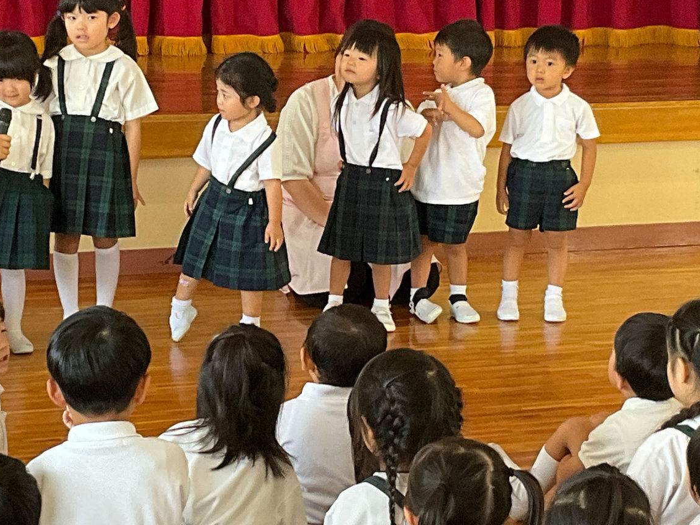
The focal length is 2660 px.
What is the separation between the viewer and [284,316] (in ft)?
24.1

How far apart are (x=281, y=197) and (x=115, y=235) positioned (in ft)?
1.67

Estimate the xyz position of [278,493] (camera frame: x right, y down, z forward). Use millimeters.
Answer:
(-109, 352, 4042)

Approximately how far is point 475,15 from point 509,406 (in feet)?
20.6

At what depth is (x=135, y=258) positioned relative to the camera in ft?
26.3

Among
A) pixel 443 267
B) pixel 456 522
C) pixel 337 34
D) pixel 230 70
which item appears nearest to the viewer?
pixel 456 522

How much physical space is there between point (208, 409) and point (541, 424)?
75.1 inches

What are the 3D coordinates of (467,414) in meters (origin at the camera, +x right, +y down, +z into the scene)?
(0.26, 0.34, 5.88)

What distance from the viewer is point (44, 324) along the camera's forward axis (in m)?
7.02

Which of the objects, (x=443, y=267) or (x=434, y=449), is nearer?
(x=434, y=449)

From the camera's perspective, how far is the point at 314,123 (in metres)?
7.21

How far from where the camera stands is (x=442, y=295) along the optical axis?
307 inches

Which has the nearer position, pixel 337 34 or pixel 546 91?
pixel 546 91

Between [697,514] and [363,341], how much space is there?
0.70 m

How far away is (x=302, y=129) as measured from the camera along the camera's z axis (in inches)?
283

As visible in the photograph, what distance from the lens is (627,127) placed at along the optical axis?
852 centimetres

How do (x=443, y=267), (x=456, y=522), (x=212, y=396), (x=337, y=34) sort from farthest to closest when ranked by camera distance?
(x=337, y=34), (x=443, y=267), (x=212, y=396), (x=456, y=522)

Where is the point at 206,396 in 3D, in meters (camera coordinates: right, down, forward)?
(-0.21, 0.20, 3.97)

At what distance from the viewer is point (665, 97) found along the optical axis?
893cm

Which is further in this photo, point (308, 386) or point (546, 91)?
point (546, 91)

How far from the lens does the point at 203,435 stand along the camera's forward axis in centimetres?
399

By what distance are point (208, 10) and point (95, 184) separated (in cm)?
494

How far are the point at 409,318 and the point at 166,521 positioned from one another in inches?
156
